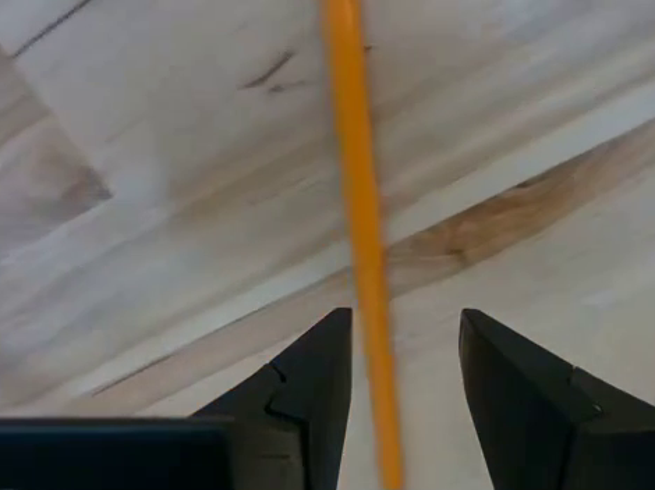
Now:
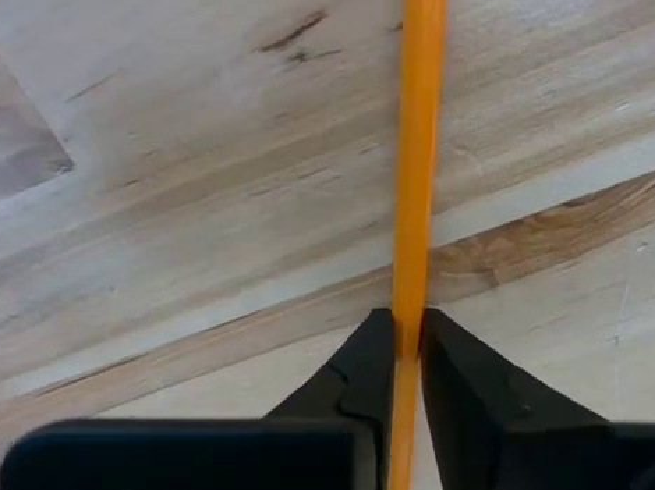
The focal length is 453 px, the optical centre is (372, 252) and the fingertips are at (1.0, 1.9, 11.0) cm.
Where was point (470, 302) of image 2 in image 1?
[449, 283]
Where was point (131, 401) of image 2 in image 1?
[171, 395]
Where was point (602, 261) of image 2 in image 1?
[563, 232]
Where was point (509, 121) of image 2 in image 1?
[447, 125]
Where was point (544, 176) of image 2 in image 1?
[487, 167]
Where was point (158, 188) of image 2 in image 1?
[177, 206]
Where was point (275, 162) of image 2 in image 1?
[266, 175]
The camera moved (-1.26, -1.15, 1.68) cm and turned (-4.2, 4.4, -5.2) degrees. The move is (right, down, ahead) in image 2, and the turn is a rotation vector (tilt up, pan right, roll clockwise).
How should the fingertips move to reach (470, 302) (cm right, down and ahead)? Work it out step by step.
Same point in image 1: (449, 283)
Lens distortion: small
With the camera's turn undone = (449, 283) rotated by (4.2, -4.4, 5.2) degrees = (412, 255)
Parallax in x = 412 − 470 = -58 px
Pixels from centre = 412 − 372 = 40 px
Depth = (focal length × move right − pixels from centre × move ahead) ÷ parallax = (453 × (-1.26) − 40 × 1.68) ÷ (-58) = (-570.78 − 67.2) ÷ (-58) = -637.98 ÷ (-58) = 11.0 cm
Right of the camera = (x − centre x) × depth ÷ focal length = (470 − 372) × 11.0 ÷ 453 = 2.4 cm
Down from the camera = (y − centre y) × depth ÷ focal length = (302 − 252) × 11.0 ÷ 453 = 1.2 cm
Offset = (right, down, depth) − fingertips = (2.4, 1.2, 11.0) − (1.0, 1.9, 11.0) = (1.4, -0.7, 0.0) cm
Would closing now pinch that exact spot? yes
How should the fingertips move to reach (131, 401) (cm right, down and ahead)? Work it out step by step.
Same point in image 1: (171, 395)
Lens distortion: small
With the camera's turn undone = (171, 395) rotated by (4.2, -4.4, 5.2) degrees = (121, 343)
Parallax in y = 343 − 401 = -58 px
Pixels from centre = 343 − 252 = 91 px
Depth = (focal length × move down − pixels from centre × move ahead) ÷ parallax = (453 × (-1.15) − 91 × 1.68) ÷ (-58) = (-520.95 − 152.88) ÷ (-58) = -673.83 ÷ (-58) = 11.6 cm
Right of the camera = (x − centre x) × depth ÷ focal length = (131 − 372) × 11.6 ÷ 453 = -6.2 cm
Down from the camera = (y − centre y) × depth ÷ focal length = (401 − 252) × 11.6 ÷ 453 = 3.8 cm
Offset = (right, down, depth) − fingertips = (-6.2, 3.8, 11.6) − (1.0, 1.9, 11.0) = (-7.2, 1.9, 0.6) cm
Would closing now pinch that exact spot? no
